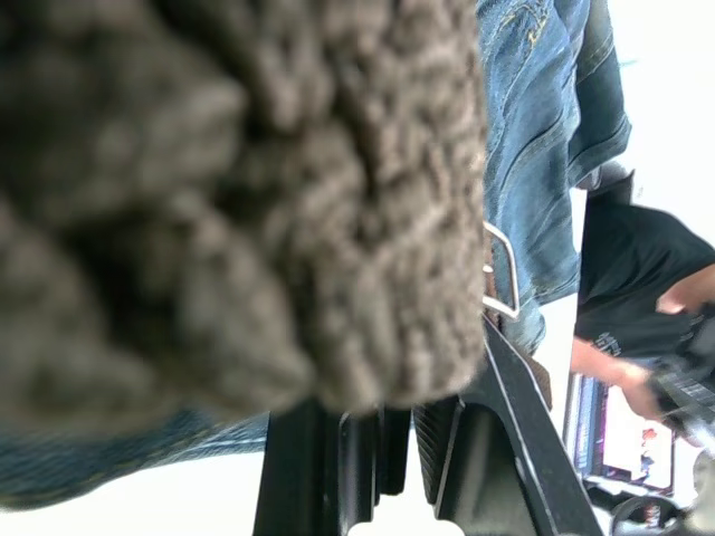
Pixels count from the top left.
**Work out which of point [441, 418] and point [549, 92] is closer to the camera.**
point [441, 418]

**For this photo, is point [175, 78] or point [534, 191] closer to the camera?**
point [175, 78]

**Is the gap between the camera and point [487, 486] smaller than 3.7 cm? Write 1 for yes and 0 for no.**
0

